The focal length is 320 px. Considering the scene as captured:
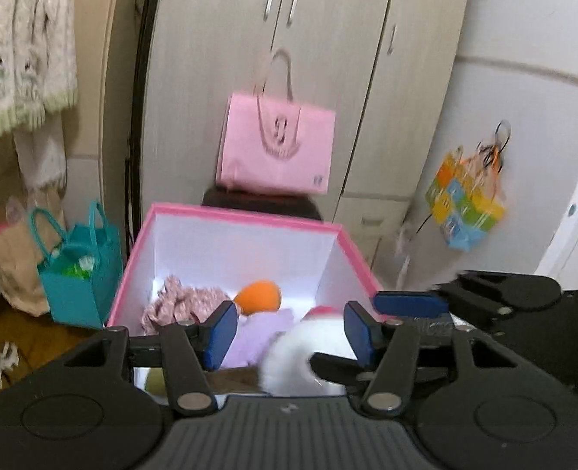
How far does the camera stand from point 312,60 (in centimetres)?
87.9

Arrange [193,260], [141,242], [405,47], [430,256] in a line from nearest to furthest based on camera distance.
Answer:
[141,242]
[193,260]
[405,47]
[430,256]

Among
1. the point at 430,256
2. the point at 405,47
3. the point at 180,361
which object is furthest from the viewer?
the point at 430,256

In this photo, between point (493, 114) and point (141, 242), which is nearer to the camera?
point (141, 242)

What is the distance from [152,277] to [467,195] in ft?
2.871

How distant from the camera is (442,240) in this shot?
110.5 cm

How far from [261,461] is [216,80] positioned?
37.47 inches

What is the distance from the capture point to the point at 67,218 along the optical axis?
3.281 ft

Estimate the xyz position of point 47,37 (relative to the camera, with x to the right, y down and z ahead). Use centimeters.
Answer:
(-65.6, -53.8, 56.7)

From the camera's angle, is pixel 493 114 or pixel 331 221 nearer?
pixel 493 114

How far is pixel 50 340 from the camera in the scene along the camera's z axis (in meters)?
0.857

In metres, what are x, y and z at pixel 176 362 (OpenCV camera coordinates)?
(-0.030, 0.034, 0.077)

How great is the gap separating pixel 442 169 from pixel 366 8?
59.0 cm

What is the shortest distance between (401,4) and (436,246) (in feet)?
2.893

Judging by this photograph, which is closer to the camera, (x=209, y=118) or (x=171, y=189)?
(x=209, y=118)

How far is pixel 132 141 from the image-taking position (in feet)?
3.033

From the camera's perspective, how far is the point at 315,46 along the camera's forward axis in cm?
85.6

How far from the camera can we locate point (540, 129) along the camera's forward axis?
67.8 centimetres

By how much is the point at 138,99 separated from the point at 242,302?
31.15 inches

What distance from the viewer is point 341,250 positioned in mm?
339

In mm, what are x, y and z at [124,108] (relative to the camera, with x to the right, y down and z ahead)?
(-608, -467, 1019)

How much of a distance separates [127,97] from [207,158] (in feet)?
1.496

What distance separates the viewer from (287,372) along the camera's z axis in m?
0.220
